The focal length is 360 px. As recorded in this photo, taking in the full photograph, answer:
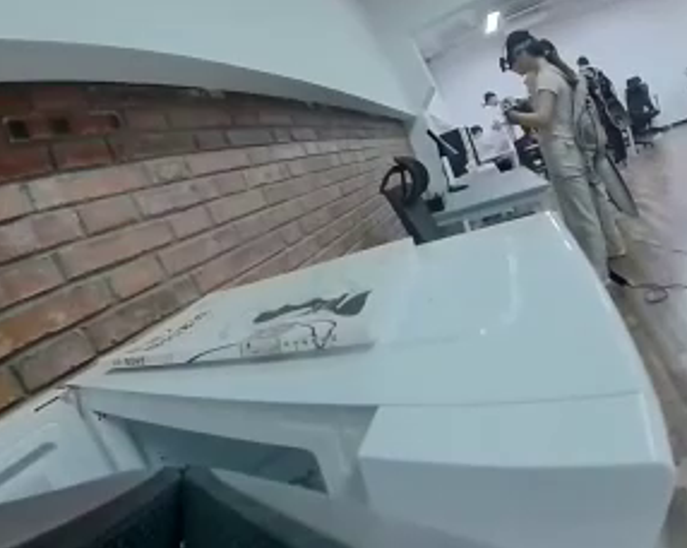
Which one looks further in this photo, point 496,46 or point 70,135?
point 496,46

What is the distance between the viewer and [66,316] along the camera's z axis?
40.2 centimetres

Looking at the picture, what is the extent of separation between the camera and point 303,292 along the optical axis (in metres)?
0.30

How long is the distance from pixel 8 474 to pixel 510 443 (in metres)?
0.40

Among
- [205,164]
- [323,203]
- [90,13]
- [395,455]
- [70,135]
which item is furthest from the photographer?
[323,203]

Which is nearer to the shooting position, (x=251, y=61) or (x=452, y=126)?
(x=251, y=61)

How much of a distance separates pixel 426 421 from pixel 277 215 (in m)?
0.92

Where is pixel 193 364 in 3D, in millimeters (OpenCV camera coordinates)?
(-105, 66, 241)

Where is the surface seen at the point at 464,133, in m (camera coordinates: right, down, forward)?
(1.273, -1.385, 3.779)

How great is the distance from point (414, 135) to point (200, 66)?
2.88 m

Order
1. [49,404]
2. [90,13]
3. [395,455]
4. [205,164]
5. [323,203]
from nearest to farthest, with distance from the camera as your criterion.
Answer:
[395,455]
[49,404]
[90,13]
[205,164]
[323,203]

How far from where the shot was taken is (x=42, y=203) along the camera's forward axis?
0.40 meters

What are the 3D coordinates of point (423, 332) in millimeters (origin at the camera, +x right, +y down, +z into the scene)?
(42, 30, 197)

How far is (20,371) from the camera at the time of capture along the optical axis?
0.32m

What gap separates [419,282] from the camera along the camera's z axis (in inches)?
10.62

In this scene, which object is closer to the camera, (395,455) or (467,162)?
(395,455)

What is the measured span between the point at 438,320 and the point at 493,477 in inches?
4.17

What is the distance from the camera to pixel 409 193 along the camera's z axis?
1487 mm

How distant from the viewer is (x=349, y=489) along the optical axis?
17.2 cm

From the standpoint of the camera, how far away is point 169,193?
0.65 m

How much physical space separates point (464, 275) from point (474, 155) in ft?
13.07

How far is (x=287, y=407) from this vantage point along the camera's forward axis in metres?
0.17

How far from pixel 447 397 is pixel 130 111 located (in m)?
0.73
